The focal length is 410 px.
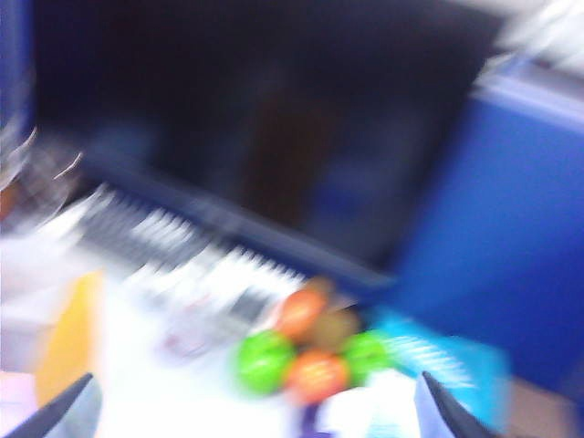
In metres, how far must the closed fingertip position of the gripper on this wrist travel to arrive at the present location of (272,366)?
0.484

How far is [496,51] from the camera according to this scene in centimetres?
43.3

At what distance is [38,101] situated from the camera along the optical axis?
0.633 meters

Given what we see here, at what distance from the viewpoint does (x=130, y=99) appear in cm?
58.3

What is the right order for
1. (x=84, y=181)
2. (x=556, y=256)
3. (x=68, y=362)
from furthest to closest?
(x=84, y=181) → (x=556, y=256) → (x=68, y=362)

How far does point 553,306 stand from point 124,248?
2.299 ft

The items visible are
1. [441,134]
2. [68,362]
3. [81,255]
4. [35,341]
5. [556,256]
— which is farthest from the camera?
[81,255]

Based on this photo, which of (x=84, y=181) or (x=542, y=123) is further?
(x=84, y=181)

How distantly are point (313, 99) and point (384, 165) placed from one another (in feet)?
0.390

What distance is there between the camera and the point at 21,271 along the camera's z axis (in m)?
0.644

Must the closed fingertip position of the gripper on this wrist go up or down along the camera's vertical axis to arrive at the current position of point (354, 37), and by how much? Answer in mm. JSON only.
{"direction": "up", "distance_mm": 237}

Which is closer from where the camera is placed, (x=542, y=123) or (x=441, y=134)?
(x=441, y=134)

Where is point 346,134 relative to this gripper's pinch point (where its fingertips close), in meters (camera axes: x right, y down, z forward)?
(0.069, -0.140, 0.416)

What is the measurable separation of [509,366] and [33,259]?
32.47 inches

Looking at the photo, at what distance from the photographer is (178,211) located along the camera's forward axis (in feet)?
2.633

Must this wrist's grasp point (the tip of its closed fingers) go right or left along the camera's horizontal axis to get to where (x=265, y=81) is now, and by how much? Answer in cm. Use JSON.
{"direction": "left", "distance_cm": 3.1}

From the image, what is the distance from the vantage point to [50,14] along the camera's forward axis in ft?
1.861

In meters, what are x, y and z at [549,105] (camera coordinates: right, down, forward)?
(0.327, -0.145, 0.540)

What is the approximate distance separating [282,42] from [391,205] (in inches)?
9.42

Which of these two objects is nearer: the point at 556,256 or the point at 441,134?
the point at 441,134

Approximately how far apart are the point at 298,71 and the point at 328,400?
420 mm

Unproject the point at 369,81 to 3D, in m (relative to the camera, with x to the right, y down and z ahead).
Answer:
(0.083, -0.157, 0.479)

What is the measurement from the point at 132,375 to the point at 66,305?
330 mm

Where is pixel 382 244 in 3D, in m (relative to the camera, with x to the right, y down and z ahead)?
(0.115, 0.036, 0.559)

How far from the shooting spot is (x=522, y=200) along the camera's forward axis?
0.599m

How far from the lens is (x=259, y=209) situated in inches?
23.36

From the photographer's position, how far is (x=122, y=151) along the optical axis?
24.53 inches
